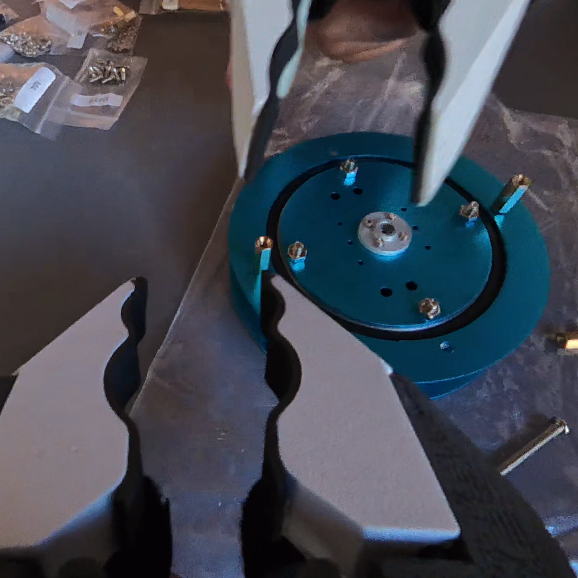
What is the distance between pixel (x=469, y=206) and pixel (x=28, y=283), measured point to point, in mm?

I'd say 186 mm.

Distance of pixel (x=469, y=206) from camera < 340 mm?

yep

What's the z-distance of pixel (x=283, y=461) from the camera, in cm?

Estimated at 7.4 cm.

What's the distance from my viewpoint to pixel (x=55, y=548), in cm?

That's 5.6 cm.

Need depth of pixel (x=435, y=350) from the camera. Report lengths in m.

The depth is 0.167 m.

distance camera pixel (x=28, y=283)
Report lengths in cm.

That's 18.7 cm.

